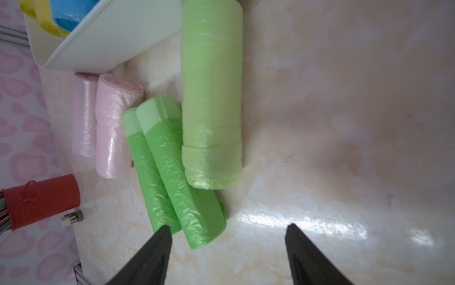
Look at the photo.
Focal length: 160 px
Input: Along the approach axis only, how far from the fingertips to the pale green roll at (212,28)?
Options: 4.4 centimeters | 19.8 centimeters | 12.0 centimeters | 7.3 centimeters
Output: 7.3 centimeters
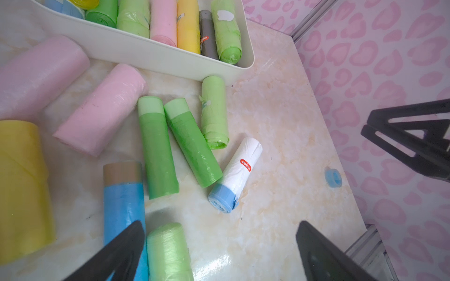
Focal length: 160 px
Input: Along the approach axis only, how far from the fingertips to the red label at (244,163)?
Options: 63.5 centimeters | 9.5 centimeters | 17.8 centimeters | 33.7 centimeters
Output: 17.8 centimeters
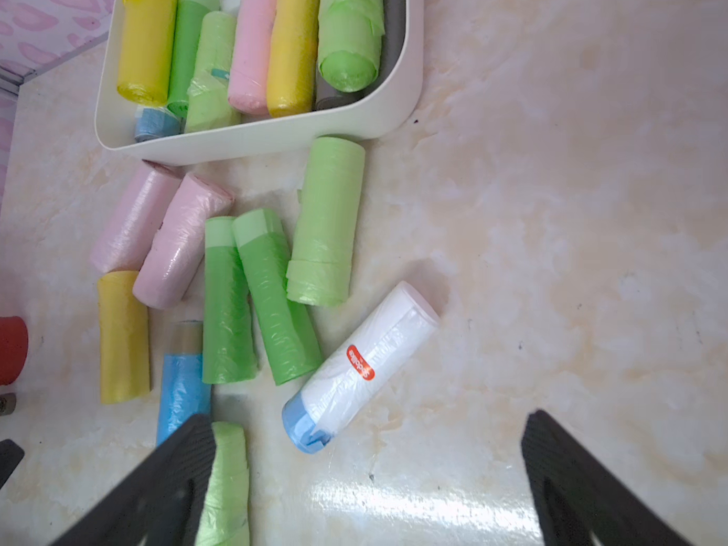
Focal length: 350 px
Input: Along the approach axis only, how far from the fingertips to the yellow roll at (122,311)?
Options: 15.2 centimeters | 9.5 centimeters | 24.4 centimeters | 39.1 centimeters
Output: 24.4 centimeters
